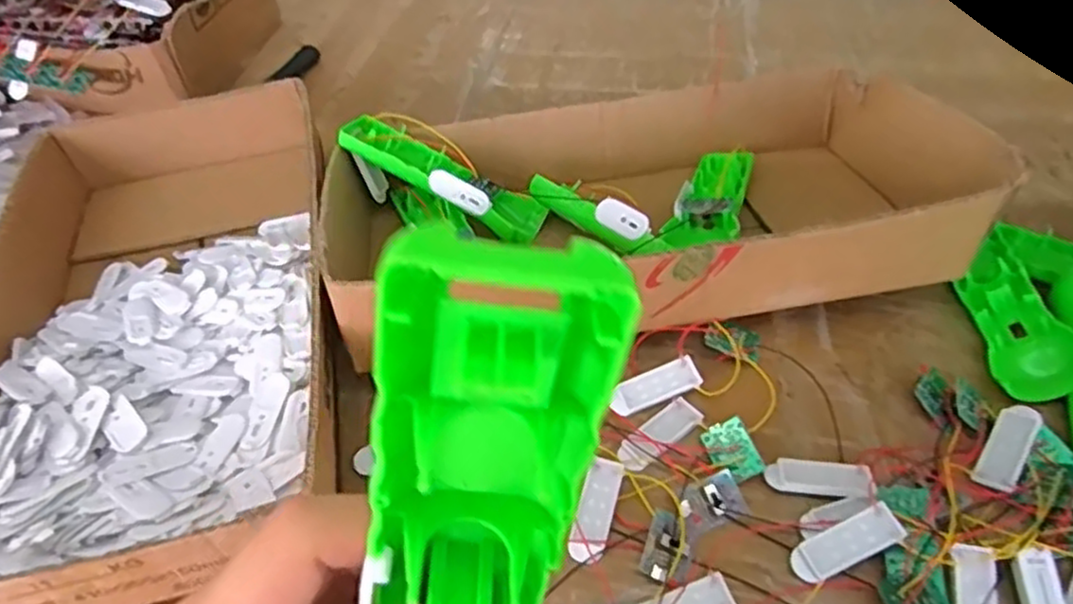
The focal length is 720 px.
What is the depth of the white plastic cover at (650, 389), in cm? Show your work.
Opposite edges: (609, 406), (696, 368)
True size ≈ 5.9 cm
Size in the image = √((696 − 609)² + (406 − 368)²) = 95 px
Depth = focal length × true size ÷ size in the image = 720 × 5.9 ÷ 95 = 44.7 cm
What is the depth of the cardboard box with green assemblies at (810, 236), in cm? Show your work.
Opposite edges: (322, 267), (1024, 160)
True size ≈ 51.6 cm
Size in the image = √((1024 − 322)² + (267 − 160)²) = 710 px
Depth = focal length × true size ÷ size in the image = 720 × 51.6 ÷ 710 = 52.3 cm
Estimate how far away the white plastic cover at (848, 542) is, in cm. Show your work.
Opposite edges: (793, 572), (896, 518)
True size ≈ 6.1 cm
Size in the image = √((896 − 793)² + (572 − 518)²) = 116 px
Depth = focal length × true size ÷ size in the image = 720 × 6.1 ÷ 116 = 37.9 cm
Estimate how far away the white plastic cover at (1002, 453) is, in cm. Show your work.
Opposite edges: (1025, 405), (989, 488)
True size ≈ 5.2 cm
Size in the image = √((1025 − 989)² + (488 − 405)²) = 90 px
Depth = focal length × true size ÷ size in the image = 720 × 5.2 ÷ 90 = 41.6 cm
